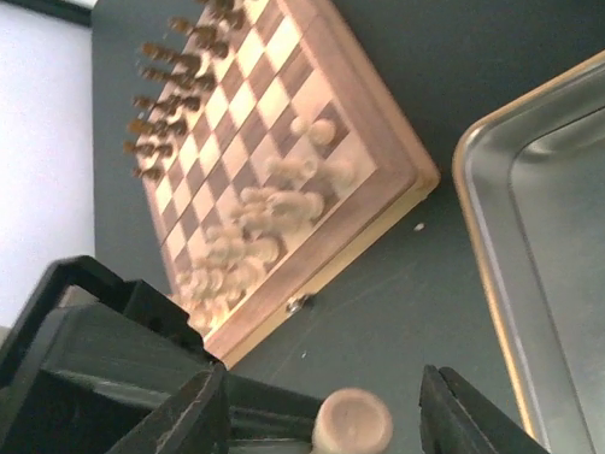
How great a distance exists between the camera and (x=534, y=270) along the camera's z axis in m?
0.23

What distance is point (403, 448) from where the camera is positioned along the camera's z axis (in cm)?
28.4

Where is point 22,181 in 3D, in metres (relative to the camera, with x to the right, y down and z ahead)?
(-0.445, -0.073, 0.751)

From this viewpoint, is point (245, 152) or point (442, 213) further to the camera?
point (245, 152)

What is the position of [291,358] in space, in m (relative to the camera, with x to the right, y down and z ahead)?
(-0.009, 0.102, 0.367)

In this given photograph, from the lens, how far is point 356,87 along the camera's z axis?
0.949ft

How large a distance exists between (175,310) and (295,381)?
21.3 centimetres

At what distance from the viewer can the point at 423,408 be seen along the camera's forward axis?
3.66 inches

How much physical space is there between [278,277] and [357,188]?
0.315ft

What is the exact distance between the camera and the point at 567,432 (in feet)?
0.63

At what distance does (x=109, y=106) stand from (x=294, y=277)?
0.52 metres

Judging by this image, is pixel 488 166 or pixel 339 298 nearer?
pixel 488 166

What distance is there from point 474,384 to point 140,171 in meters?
0.38

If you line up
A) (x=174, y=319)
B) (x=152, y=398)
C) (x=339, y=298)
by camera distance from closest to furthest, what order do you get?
(x=152, y=398) < (x=174, y=319) < (x=339, y=298)

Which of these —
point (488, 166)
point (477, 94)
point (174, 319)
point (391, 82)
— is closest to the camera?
point (174, 319)

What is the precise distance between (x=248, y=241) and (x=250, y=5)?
0.19 meters

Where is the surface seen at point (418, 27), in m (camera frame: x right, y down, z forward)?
(0.071, -0.123, 0.287)

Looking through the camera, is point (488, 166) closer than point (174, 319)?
No

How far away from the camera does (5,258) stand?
0.72 m

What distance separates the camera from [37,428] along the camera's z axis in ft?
0.36

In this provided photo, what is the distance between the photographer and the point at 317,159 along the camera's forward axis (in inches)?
12.41

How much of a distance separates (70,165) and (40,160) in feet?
0.15

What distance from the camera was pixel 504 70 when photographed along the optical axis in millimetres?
244
